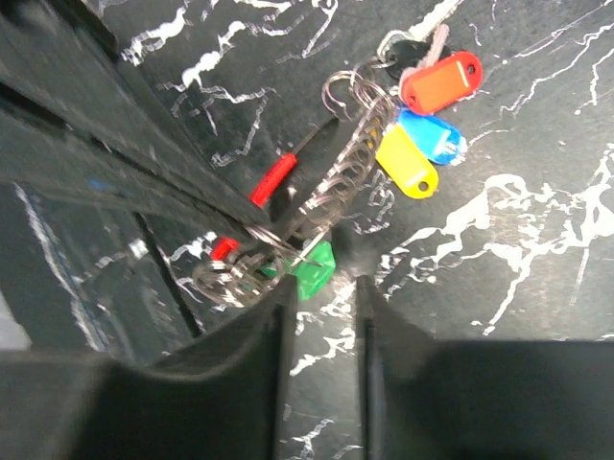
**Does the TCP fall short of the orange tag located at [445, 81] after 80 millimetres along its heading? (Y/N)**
Y.

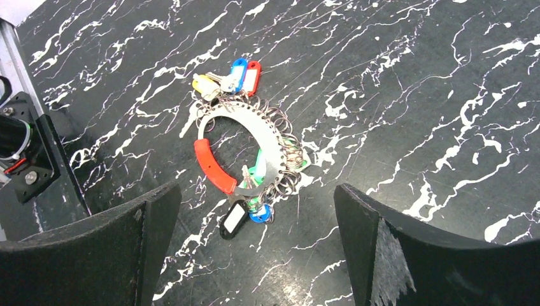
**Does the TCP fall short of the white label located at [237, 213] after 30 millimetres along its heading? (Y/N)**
Y.

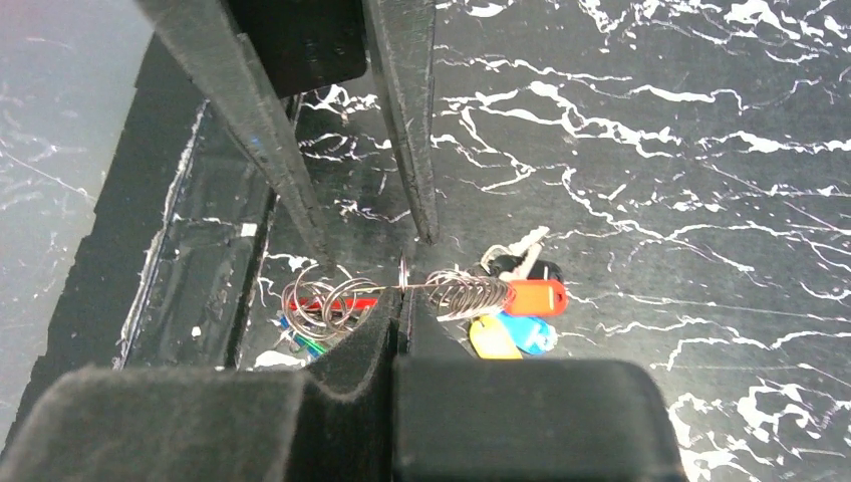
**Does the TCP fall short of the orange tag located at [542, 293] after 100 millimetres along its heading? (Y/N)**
N.

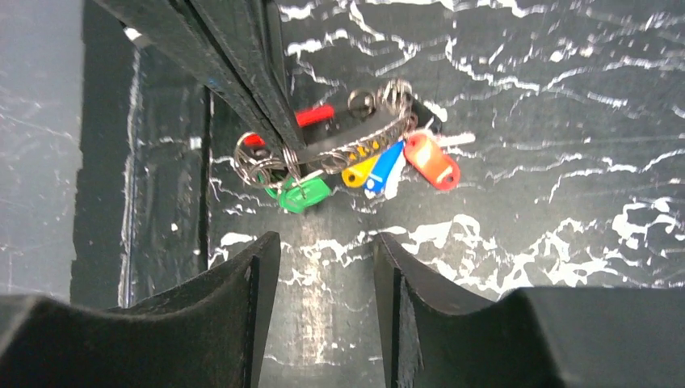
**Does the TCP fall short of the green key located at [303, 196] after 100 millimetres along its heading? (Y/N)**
N.

